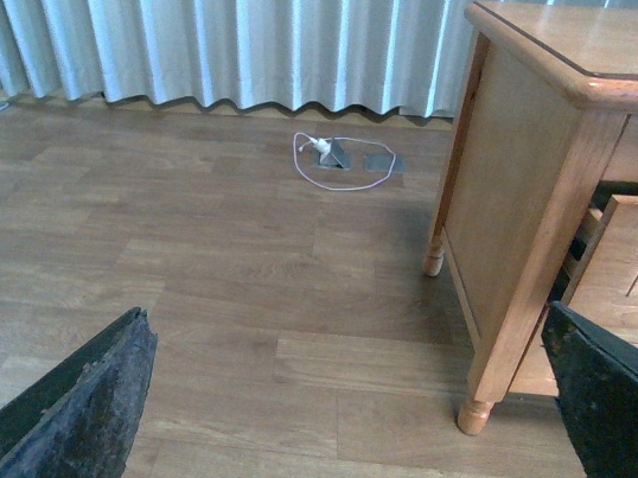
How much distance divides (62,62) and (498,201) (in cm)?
166.7

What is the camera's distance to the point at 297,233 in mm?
1133

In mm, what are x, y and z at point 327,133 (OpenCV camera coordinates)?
(31, -377, 1692)

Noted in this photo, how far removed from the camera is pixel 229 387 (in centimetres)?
74.8

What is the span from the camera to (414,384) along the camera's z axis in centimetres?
77.2

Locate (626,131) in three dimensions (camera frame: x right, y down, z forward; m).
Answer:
(0.261, -0.092, 0.410)

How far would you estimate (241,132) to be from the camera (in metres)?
1.661

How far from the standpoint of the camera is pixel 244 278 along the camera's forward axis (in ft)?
3.217

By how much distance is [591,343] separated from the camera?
8.6cm

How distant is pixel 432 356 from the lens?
0.827 metres

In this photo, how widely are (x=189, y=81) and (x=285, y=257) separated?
1.032 meters

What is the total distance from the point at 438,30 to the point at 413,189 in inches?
24.52

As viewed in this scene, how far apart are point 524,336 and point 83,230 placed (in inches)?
38.05

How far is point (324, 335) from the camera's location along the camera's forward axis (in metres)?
0.859

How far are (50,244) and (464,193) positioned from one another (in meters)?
0.884

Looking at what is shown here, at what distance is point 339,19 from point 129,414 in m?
1.678

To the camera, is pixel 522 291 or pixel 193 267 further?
pixel 193 267

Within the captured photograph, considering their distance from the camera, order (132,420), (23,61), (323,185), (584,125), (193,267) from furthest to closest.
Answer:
(23,61)
(323,185)
(193,267)
(584,125)
(132,420)

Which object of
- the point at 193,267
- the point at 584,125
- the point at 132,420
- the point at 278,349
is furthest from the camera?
the point at 193,267

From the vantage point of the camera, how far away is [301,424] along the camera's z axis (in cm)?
69.9

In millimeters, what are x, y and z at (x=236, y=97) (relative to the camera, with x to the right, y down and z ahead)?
(-313, -534, 1771)

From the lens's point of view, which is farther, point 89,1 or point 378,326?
point 89,1

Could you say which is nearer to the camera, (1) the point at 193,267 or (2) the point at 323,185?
(1) the point at 193,267
